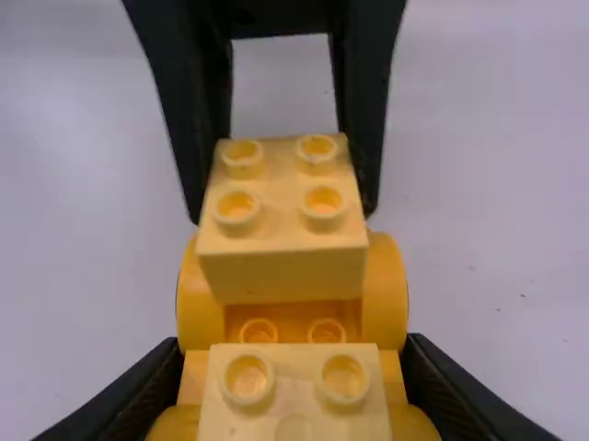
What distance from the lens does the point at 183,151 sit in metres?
0.08

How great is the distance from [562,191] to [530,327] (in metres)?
0.07

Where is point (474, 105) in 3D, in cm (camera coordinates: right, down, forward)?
(9.9, -6.6, 19.8)

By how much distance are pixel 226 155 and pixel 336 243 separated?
33 millimetres

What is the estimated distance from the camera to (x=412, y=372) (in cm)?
7.1

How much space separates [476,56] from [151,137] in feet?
0.69

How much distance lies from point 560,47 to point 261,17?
0.24 m

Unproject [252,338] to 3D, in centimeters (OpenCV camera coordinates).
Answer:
(-1.0, 2.7, 8.5)

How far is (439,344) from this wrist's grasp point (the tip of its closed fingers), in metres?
0.05

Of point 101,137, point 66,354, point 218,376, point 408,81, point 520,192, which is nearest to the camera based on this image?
point 218,376

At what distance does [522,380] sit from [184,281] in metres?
0.10

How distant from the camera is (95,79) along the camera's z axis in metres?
0.22

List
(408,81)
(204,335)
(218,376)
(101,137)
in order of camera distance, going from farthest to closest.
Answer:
(408,81)
(101,137)
(204,335)
(218,376)

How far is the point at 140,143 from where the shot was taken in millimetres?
174

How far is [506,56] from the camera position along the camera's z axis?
236 millimetres

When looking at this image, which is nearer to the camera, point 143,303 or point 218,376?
point 218,376

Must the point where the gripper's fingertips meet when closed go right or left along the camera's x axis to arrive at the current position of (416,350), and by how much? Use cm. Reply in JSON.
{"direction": "right", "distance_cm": 2.7}

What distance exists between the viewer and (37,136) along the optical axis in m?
0.18

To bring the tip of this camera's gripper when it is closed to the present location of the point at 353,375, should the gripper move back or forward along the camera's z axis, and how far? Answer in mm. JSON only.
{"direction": "back", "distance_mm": 29}

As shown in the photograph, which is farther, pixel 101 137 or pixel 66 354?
pixel 101 137

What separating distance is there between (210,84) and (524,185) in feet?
0.46

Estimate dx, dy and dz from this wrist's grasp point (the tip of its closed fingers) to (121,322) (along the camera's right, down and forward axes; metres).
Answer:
(-0.056, -0.004, 0.020)

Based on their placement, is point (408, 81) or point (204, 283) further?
point (408, 81)

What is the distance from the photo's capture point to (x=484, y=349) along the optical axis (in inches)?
4.29

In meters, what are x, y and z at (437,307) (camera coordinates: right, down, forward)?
(0.047, 0.027, 0.118)

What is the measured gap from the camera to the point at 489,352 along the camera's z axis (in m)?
0.11

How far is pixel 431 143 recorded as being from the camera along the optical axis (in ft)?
0.57
